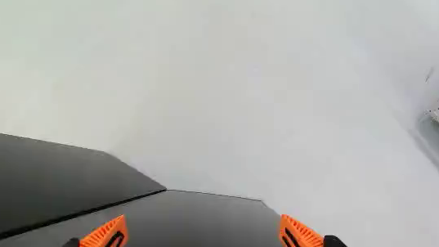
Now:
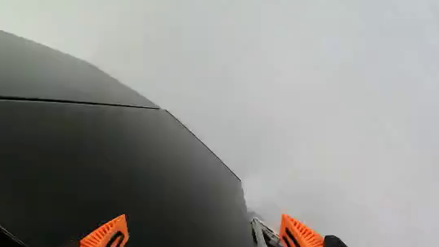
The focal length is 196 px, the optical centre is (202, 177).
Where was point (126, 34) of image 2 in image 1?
[140, 133]
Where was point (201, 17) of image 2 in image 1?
[199, 121]
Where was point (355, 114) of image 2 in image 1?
[336, 190]
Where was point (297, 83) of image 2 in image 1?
[281, 167]
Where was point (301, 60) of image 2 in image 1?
[281, 149]
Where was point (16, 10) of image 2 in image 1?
[54, 114]
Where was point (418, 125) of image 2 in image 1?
[395, 197]
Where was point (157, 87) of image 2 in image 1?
[163, 172]
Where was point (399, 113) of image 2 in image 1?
[375, 188]
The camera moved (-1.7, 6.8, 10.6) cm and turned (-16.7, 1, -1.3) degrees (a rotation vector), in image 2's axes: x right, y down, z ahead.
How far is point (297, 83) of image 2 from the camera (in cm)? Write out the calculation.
In image 1: (281, 167)
Lens distortion: small
With the camera's turn undone = (281, 167) rotated by (16.7, -1, 1.3) degrees = (282, 109)
Disparity in y = 109 - 83 = 26 px
Pixels from centre = 109 - 177 = -68 px
Depth = (focal length · move down - pixels from centre · move ahead) / disparity = (196 · 6.8 - (-68) · 10.6) / 26 = (1332.8 - (-720.8)) / 26 = 2053.6 / 26 = 79.0 cm
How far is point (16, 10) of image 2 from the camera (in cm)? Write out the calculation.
In image 1: (54, 114)
Lens distortion: too large to triangulate
Depth by eye ≈ 78.8 cm
